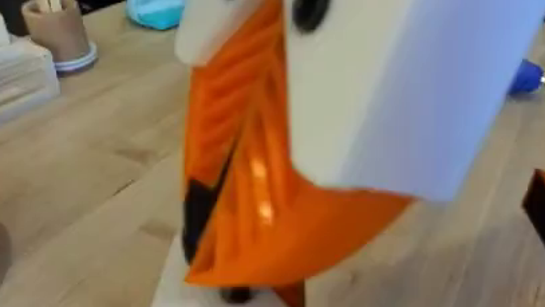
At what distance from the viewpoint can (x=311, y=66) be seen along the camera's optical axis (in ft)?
0.328

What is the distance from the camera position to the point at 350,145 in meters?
0.090

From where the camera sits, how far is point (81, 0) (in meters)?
2.567

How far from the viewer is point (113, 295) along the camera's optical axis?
0.336 meters

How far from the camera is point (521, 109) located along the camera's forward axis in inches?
23.02

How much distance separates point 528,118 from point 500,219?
0.672 ft

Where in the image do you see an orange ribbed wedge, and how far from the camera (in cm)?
[303,237], 11.0 cm

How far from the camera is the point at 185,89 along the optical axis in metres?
0.571

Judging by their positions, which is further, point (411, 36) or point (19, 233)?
point (19, 233)

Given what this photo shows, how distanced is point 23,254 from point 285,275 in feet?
1.016

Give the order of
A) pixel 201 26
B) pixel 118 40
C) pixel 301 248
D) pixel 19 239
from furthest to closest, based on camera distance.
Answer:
pixel 118 40
pixel 19 239
pixel 201 26
pixel 301 248

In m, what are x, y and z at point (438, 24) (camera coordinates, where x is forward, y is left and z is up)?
(0.085, -0.029, 0.023)

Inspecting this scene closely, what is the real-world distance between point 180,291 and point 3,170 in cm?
39.0

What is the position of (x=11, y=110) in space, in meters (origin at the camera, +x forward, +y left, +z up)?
(0.499, 0.257, 0.042)

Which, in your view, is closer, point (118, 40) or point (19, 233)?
point (19, 233)

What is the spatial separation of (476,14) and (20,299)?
0.341 metres

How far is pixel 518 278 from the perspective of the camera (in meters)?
0.367

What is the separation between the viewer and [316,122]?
0.317 ft
